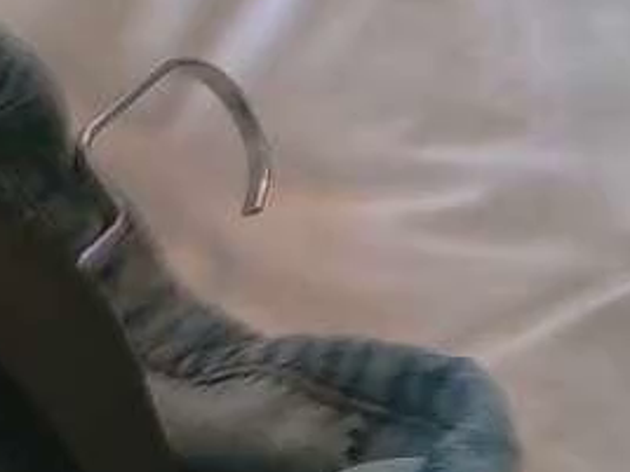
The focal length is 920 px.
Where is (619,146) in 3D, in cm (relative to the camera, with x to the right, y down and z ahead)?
(14.6, -4.2, 48.1)

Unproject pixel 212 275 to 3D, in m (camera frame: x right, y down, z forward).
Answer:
(-0.030, 0.012, 0.269)

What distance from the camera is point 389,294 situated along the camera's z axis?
31.2 centimetres

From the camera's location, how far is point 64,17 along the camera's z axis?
10.63 inches

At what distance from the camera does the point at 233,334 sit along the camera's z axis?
0.250 m

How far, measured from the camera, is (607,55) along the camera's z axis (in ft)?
1.751

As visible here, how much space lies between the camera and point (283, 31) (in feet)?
1.089

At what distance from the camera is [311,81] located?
0.331 metres

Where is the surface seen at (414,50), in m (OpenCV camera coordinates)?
(0.038, -0.073, 0.388)

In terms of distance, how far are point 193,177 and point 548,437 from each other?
0.523 ft

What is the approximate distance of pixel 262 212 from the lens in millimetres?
290

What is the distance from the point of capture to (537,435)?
1.090 feet

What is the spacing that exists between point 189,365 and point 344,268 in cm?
8.1

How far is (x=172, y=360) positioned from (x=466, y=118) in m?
0.198

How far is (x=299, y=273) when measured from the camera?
29.1 centimetres
